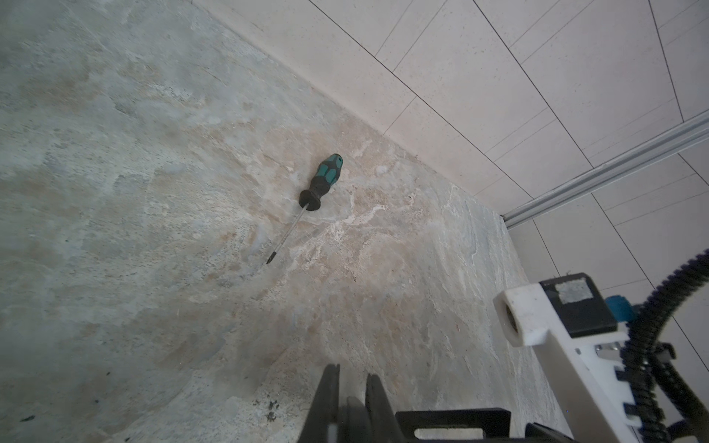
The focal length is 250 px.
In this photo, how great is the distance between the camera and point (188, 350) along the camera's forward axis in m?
0.16

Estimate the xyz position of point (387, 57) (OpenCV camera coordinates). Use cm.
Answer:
(6.9, -25.7, 38.2)

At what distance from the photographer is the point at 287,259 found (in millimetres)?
225

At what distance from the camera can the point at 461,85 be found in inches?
16.47

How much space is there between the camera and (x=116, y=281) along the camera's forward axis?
0.15 metres

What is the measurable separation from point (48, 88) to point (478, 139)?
0.59 metres

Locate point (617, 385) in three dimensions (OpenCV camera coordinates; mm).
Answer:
(145, 73, 130)

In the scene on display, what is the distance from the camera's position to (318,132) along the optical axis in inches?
13.20

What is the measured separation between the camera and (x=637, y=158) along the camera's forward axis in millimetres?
518

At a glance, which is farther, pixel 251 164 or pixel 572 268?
pixel 572 268

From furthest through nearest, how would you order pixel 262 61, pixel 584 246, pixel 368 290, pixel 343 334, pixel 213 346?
pixel 584 246 → pixel 262 61 → pixel 368 290 → pixel 343 334 → pixel 213 346

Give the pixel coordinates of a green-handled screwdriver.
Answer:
(322,180)

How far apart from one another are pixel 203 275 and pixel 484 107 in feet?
1.68

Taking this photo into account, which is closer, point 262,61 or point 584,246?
point 262,61

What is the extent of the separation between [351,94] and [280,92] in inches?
5.87

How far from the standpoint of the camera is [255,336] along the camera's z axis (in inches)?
7.15

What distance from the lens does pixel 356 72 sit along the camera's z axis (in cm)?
39.6

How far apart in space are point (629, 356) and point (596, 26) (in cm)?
45.5
